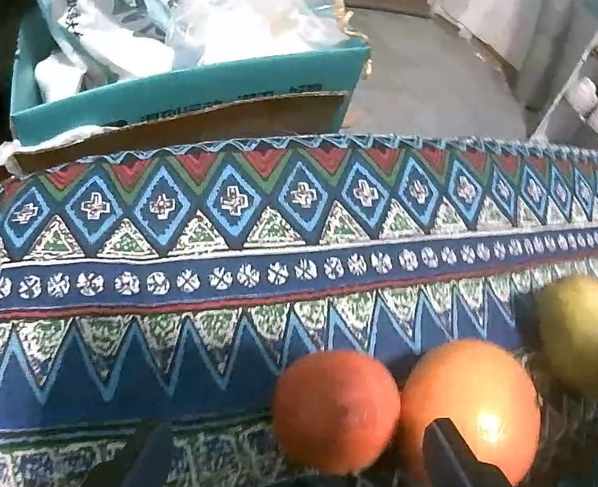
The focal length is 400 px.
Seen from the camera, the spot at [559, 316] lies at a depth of 179 mm.
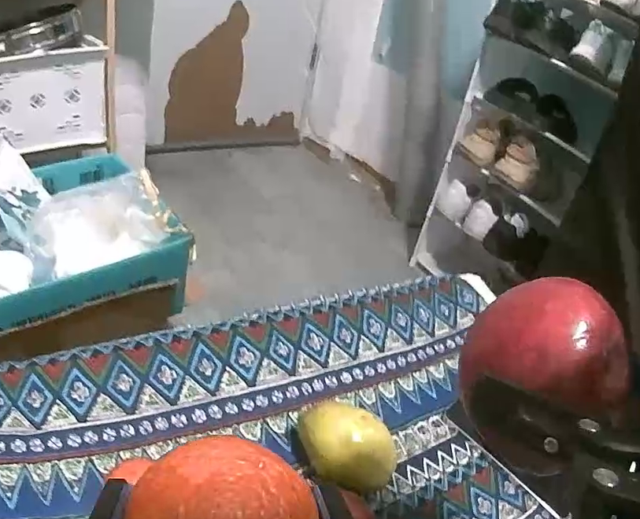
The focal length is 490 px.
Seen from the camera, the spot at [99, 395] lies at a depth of 337 mm.
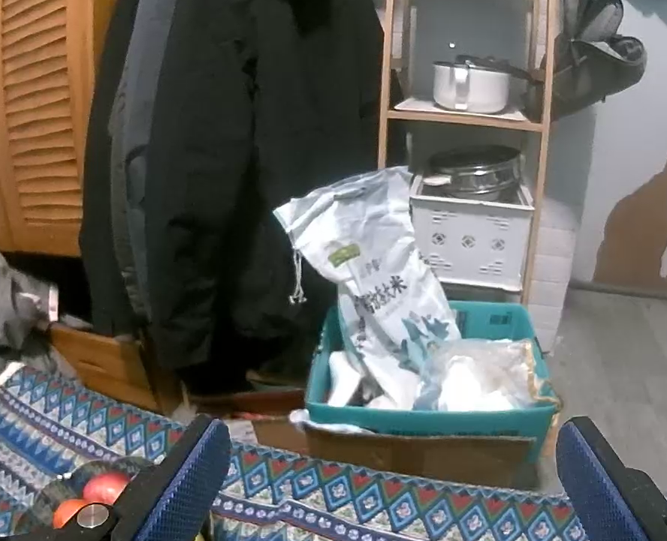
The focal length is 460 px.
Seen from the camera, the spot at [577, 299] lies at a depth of 1519 mm.
